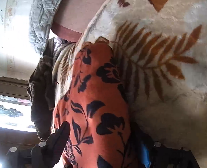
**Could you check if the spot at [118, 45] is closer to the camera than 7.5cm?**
No.

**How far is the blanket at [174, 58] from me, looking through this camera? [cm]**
10cm.

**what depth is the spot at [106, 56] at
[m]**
0.14m.

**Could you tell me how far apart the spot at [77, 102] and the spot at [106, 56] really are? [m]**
0.07m.

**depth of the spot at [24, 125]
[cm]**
84cm.

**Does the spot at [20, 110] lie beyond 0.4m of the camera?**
Yes.

